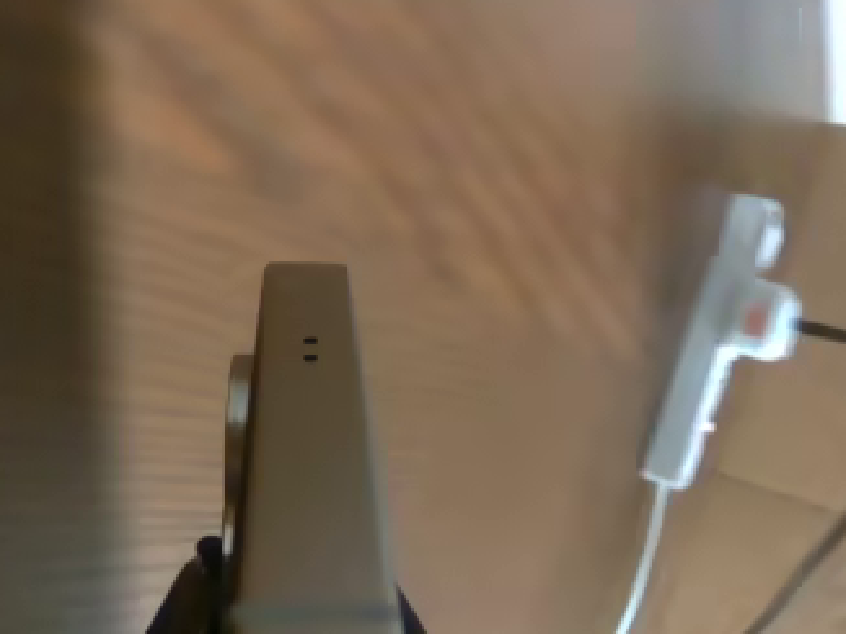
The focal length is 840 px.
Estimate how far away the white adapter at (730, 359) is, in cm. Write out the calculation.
Real span ≈ 20.0 cm
Edge pixels: (687, 486), (783, 209)
Span in the image = √((783 − 687)² + (486 − 209)²) = 293 px
Depth = focal length × real span ÷ span in the image = 840 × 20.0 ÷ 293 = 57.3 cm
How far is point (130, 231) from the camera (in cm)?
14.5
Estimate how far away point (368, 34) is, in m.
0.186
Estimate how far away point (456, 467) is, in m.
0.300
